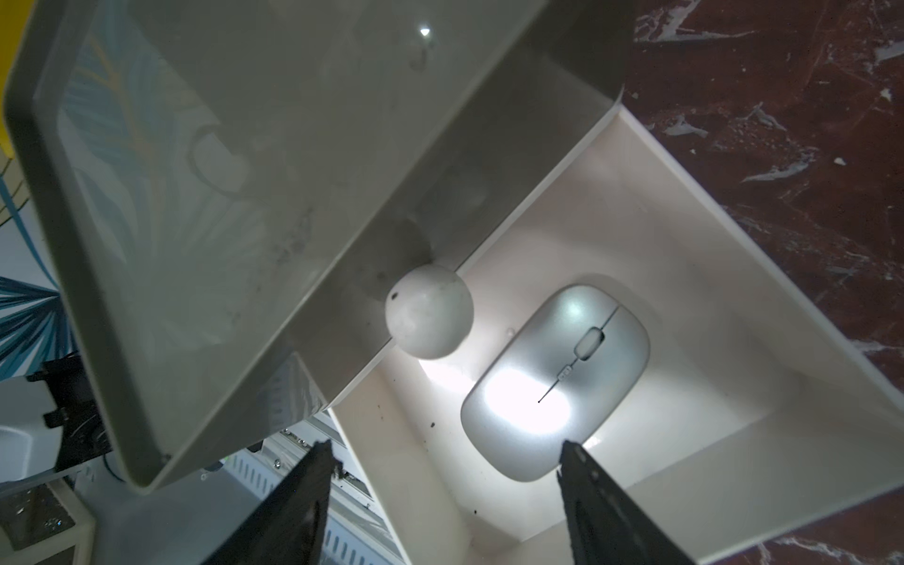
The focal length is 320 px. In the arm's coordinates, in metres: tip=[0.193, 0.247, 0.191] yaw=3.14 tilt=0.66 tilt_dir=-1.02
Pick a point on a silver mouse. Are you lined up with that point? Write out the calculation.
Silver mouse: at (557, 382)
Spot straight below the gripper: (509, 387)
Offset right in the image ≈ 0.026 m
Offset up in the image ≈ 0.004 m
Image right, in the arm's axes = (cos(yaw), sin(yaw)) = (cos(3.14), sin(3.14)) = (-1.000, 0.002)
Image up, in the arm's axes = (-sin(yaw), cos(yaw)) = (-0.002, -1.000)
Move = offset right × image right + offset up × image up = 0.026 × (-1.000, 0.002) + 0.004 × (-0.002, -1.000) = (-0.026, -0.004) m
Goal = tip + move = (0.193, 0.247) + (-0.026, -0.004) = (0.167, 0.243) m
Distance to move = √((-0.026)² + (-0.004)²) = 0.026 m
Lined up (within 0.02 m)? 0.026 ≥ 0.02, so no
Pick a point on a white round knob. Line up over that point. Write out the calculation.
White round knob: at (429, 311)
Spot straight below the gripper: (509, 387)
Offset right in the image ≈ -0.001 m
Offset up in the image ≈ 0.041 m
Image right, in the arm's axes = (cos(yaw), sin(yaw)) = (cos(3.14), sin(3.14)) = (-1.000, 0.002)
Image up, in the arm's axes = (-sin(yaw), cos(yaw)) = (-0.002, -1.000)
Move = offset right × image right + offset up × image up = -0.001 × (-1.000, 0.002) + 0.041 × (-0.002, -1.000) = (0.001, -0.041) m
Goal = tip + move = (0.193, 0.247) + (0.001, -0.041) = (0.194, 0.206) m
Distance to move = √(0.001² + (-0.041)²) = 0.041 m
Already lined up (within 0.02 m)? 0.041 ≥ 0.02, so no
